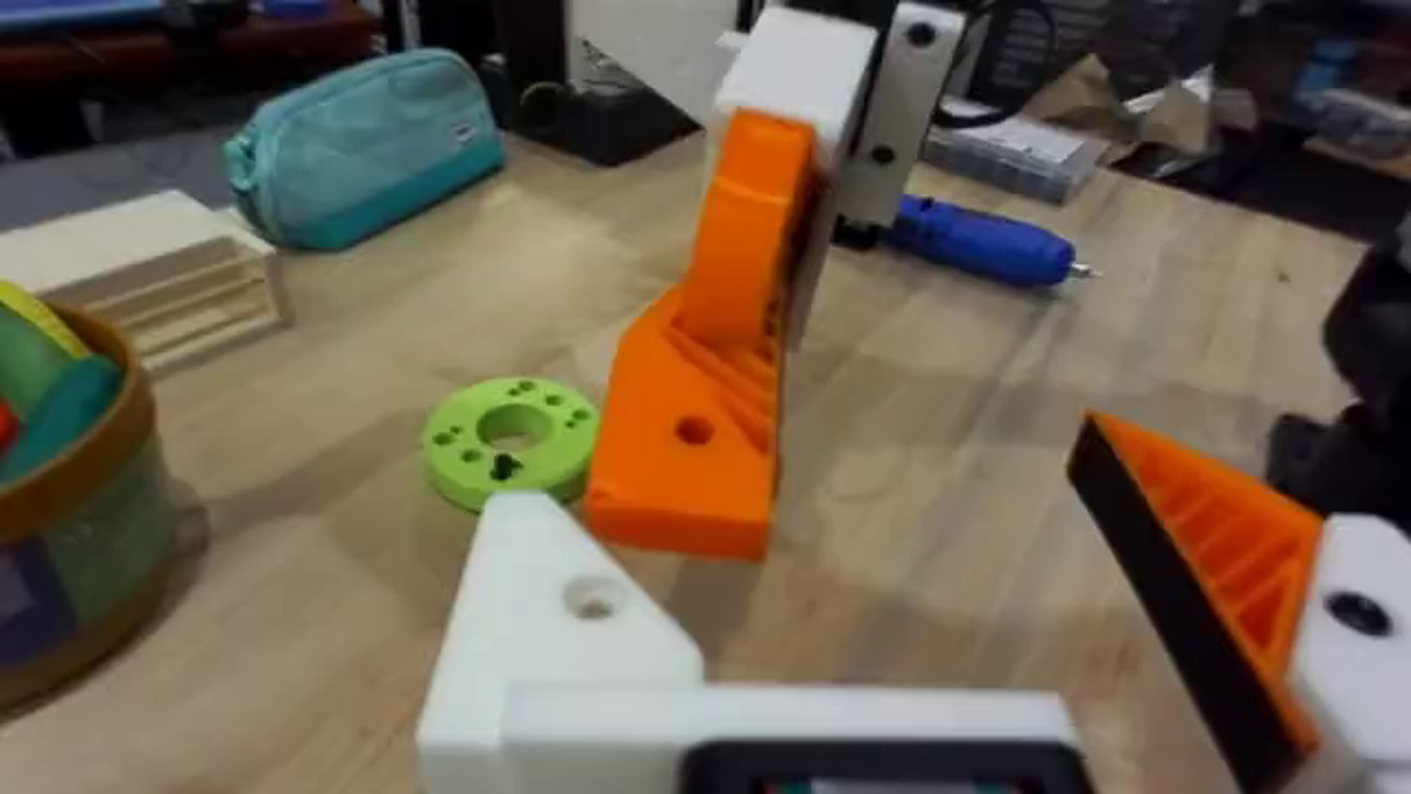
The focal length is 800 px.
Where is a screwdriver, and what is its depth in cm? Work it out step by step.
Pixel: (1002, 250)
Endpoints: (983, 277), (1000, 217)
Apparent span = √((1000 - 983)² + (277 - 217)²) = 62 px
Real span ≈ 4.5 cm
Distance = focal length × real span / apparent span = 800 × 4.5 / 62 = 58.1 cm
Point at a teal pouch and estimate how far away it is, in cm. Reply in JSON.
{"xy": [349, 153], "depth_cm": 56.1}
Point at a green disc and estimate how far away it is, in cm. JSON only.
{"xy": [512, 431], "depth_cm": 42.2}
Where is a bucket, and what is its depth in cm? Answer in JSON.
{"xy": [84, 510], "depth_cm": 26.4}
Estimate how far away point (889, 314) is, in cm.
56.9
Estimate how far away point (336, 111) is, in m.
0.554
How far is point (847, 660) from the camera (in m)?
0.339
